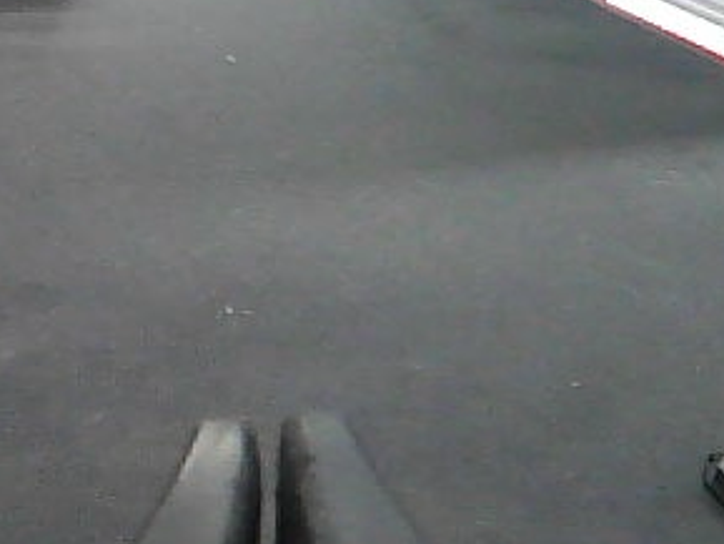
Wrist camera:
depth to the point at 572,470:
57.7 cm
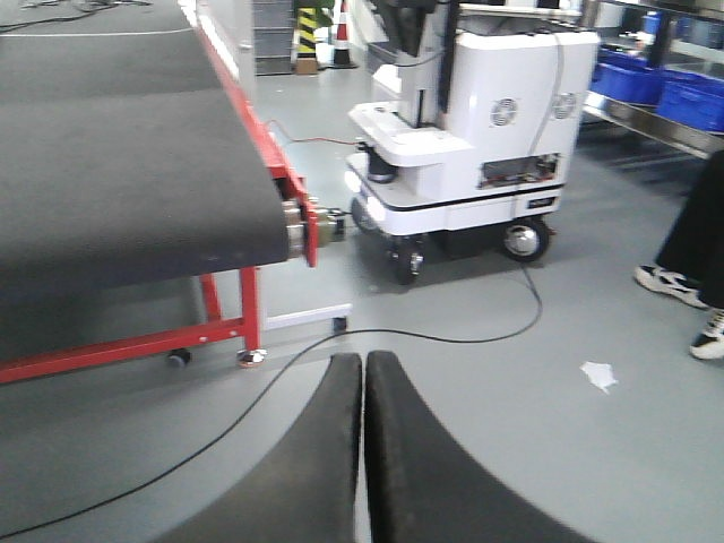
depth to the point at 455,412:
150.3 cm
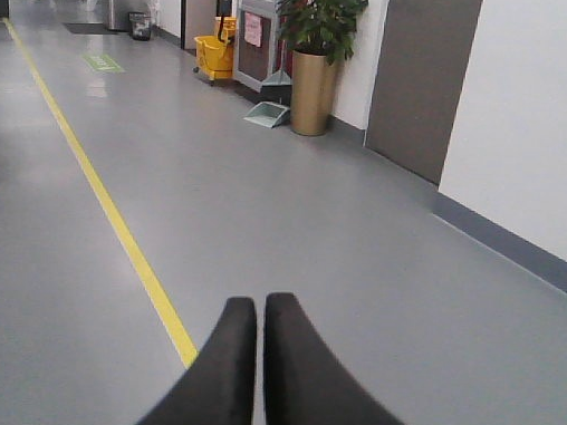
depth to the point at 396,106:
317.4 cm
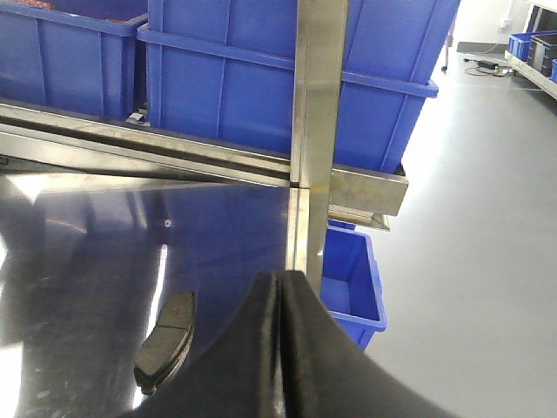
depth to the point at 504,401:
129.4 cm
